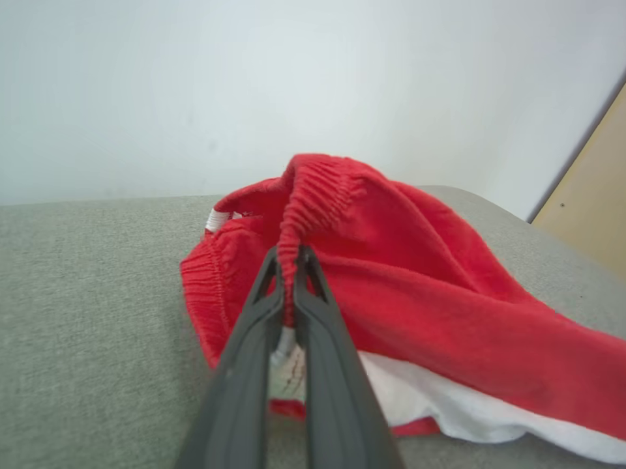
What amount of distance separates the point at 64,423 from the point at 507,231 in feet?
1.685

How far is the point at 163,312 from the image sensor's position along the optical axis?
0.155 m

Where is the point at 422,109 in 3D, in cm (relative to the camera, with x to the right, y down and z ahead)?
(19.8, -22.9, 59.7)

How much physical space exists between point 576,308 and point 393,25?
44.4cm

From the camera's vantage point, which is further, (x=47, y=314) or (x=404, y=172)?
(x=404, y=172)

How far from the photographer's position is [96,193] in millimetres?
379

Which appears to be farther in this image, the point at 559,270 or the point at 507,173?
the point at 507,173

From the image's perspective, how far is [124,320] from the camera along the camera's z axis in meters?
0.145

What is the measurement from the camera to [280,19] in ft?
1.319

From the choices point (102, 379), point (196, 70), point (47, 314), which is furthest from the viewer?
point (196, 70)

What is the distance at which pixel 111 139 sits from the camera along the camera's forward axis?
361 millimetres

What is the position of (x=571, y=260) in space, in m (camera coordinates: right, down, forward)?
(0.332, 0.033, 0.420)

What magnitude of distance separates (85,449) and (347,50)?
1.724ft

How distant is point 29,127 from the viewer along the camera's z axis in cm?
30.9

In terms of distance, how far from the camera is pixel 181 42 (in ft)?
1.161

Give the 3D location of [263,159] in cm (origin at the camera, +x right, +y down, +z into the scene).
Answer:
(-7.8, -11.6, 48.7)

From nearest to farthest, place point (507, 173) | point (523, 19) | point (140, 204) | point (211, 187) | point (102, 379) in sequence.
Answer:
point (102, 379) → point (140, 204) → point (211, 187) → point (523, 19) → point (507, 173)

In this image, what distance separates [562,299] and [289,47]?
17.04 inches

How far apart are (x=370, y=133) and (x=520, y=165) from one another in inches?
19.93

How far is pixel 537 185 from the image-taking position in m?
0.935

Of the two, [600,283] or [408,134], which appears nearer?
[600,283]

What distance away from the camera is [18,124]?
30.1 centimetres

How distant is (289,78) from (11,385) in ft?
1.474
